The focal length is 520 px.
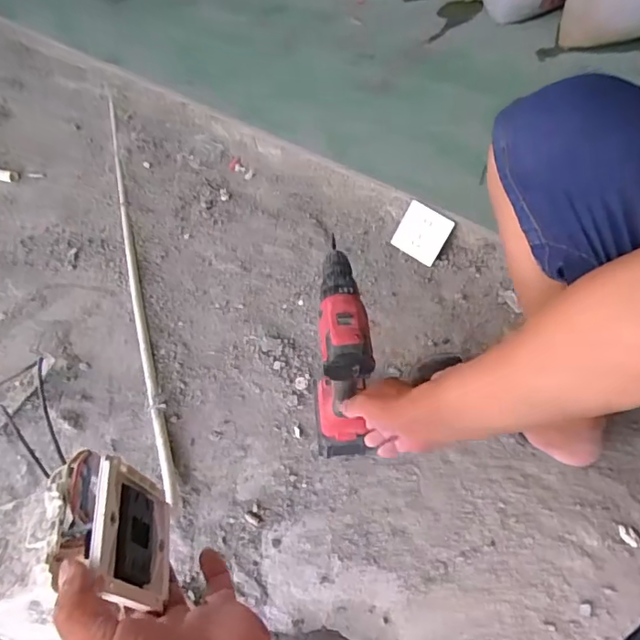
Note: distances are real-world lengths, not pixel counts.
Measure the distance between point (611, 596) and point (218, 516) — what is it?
48.5 centimetres

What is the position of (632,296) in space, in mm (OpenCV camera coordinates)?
(197, -15, 331)

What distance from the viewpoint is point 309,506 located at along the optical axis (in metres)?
0.693

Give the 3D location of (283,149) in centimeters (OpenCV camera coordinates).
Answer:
(-7.2, -34.1, 104.9)

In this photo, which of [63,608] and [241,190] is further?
[241,190]

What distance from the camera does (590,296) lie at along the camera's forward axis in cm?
35.4

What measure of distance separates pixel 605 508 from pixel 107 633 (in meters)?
0.628

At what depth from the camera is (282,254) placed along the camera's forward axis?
94.5 cm

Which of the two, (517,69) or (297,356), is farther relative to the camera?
(517,69)

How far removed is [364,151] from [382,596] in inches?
30.49

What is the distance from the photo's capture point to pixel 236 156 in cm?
110.2

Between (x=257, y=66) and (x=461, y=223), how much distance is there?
687 mm

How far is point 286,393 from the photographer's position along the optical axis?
30.89 inches

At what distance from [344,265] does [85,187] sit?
28.15 inches

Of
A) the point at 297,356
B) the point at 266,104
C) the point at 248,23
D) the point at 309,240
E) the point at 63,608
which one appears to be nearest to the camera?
the point at 63,608

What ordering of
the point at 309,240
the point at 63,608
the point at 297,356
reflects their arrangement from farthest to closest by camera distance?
the point at 309,240
the point at 297,356
the point at 63,608

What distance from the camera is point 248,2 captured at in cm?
134.5

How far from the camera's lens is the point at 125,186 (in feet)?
3.481

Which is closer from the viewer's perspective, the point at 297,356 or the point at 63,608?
the point at 63,608

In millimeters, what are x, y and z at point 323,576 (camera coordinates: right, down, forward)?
(4, 315, 644)

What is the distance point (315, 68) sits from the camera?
1242mm

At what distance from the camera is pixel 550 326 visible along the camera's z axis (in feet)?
1.247

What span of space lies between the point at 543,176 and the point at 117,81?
1163 mm
